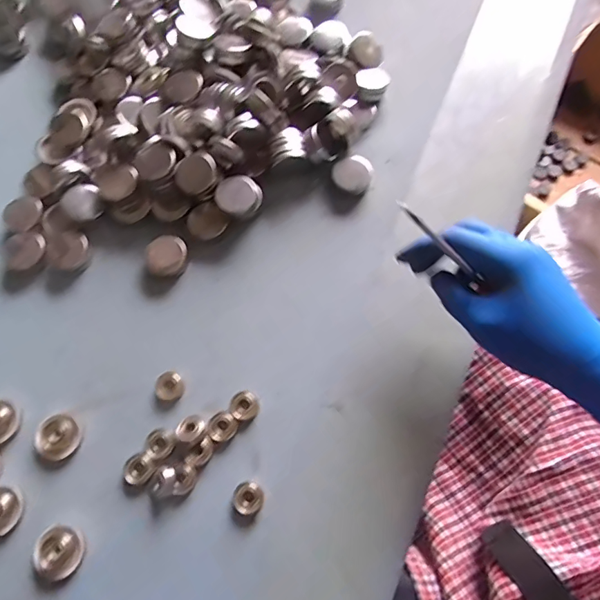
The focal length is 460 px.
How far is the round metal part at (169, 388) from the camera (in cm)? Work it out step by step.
Edges: (169, 371), (169, 402)
Physical span ≈ 2.4 cm
Span in pixels = 402 - 371 = 31 px
Distance = focal length · physical span / span in pixels = 460 · 2.4 / 31 = 35.6 cm
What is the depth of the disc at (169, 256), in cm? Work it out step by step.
Edges: (166, 235), (166, 277)
Physical span ≈ 3.6 cm
Span in pixels = 277 - 235 = 42 px
Distance = focal length · physical span / span in pixels = 460 · 3.6 / 42 = 39.4 cm
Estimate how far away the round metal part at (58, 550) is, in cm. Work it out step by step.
Edges: (58, 524), (58, 583)
Physical span ≈ 4.0 cm
Span in pixels = 583 - 524 = 59 px
Distance = focal length · physical span / span in pixels = 460 · 4.0 / 59 = 31.2 cm
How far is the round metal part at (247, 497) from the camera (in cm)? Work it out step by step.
Edges: (247, 481), (247, 517)
Physical span ≈ 2.5 cm
Span in pixels = 517 - 481 = 36 px
Distance = focal length · physical span / span in pixels = 460 · 2.5 / 36 = 31.9 cm
